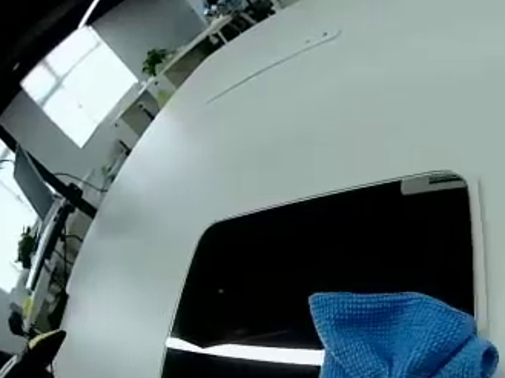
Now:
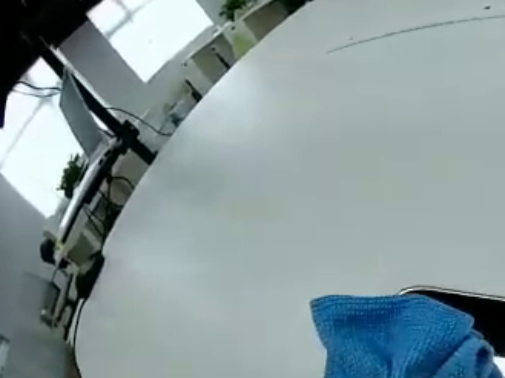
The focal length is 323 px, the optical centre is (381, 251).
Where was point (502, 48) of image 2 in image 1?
[299, 72]
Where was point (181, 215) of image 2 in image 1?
[117, 238]
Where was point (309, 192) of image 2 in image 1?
[180, 198]
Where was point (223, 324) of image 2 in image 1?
[137, 284]
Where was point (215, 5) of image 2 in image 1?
[138, 61]
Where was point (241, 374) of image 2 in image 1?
[144, 304]
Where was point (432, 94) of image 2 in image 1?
[248, 120]
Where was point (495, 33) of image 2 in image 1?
[301, 61]
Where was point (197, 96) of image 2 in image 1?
[129, 151]
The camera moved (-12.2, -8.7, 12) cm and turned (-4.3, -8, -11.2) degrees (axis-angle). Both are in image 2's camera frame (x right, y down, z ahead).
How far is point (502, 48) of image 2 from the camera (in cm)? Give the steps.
Same point in image 1: (299, 72)
Lens distortion: too large to triangulate
Estimated depth ≈ 24.5 cm
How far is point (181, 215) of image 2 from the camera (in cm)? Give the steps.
Same point in image 1: (117, 238)
Lens distortion: too large to triangulate
Estimated depth ≈ 32.5 cm
